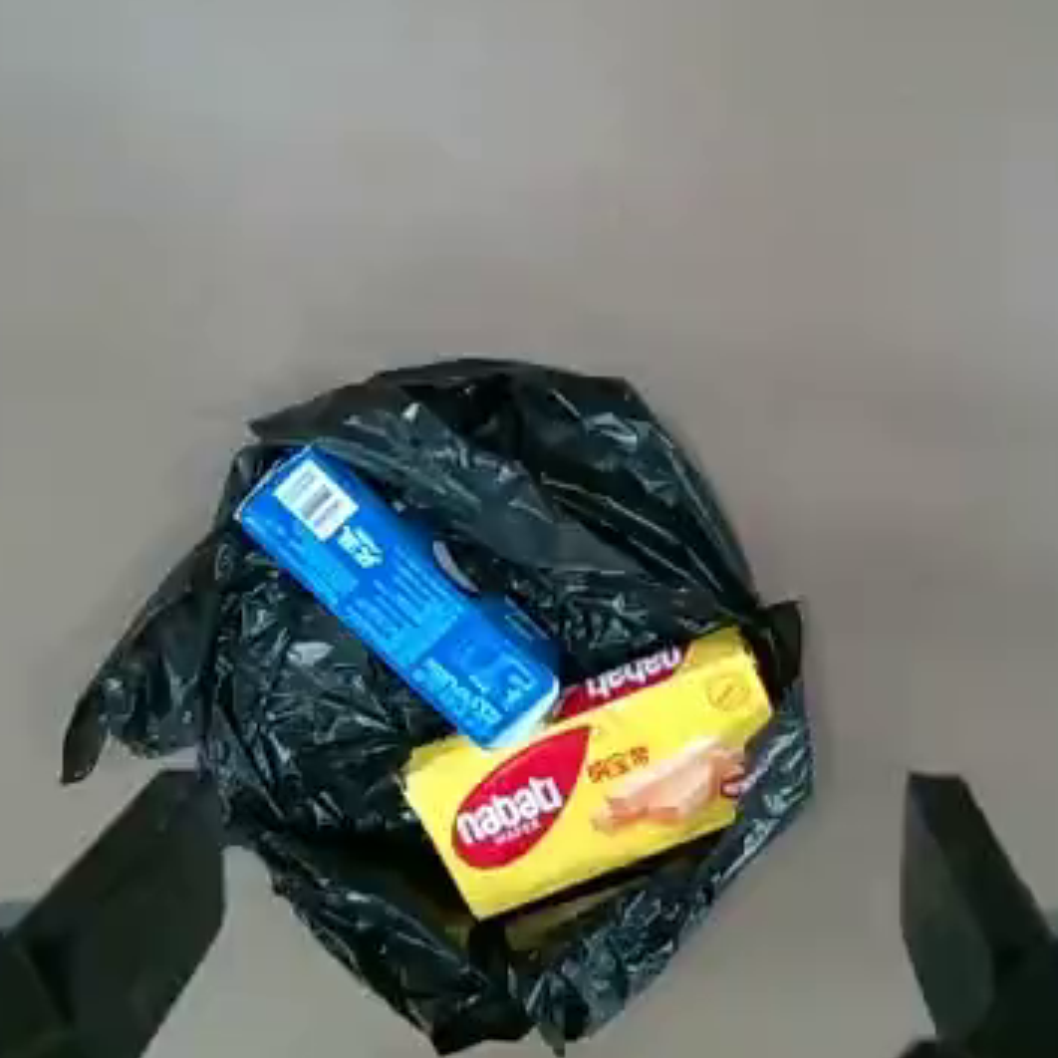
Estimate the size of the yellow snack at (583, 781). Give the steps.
Actual size ≈ 19.6 cm
Edges: (436, 841), (769, 707)
Size in pixels = √((769 - 436)² + (841 - 707)²) = 359 px
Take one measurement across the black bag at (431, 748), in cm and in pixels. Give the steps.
Actual size ≈ 32.2 cm
Edges: (307, 921), (662, 429)
Size in pixels = √((662 - 307)² + (921 - 429)²) = 607 px
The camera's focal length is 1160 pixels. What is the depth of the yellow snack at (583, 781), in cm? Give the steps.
Distance from the camera = focal length · actual size / size in pixels = 1160 · 19.6 / 359 = 63.3 cm
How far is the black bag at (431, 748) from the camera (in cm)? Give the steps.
Distance from the camera = focal length · actual size / size in pixels = 1160 · 32.2 / 607 = 61.5 cm
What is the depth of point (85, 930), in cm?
10.7
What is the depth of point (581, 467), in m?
0.595
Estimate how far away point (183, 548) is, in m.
0.639
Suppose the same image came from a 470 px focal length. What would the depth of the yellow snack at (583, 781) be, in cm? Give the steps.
Distance from the camera = focal length · actual size / size in pixels = 470 · 19.6 / 359 = 25.7 cm
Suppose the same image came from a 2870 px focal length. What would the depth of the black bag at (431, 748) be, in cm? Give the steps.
Distance from the camera = focal length · actual size / size in pixels = 2870 · 32.2 / 607 = 152.2 cm
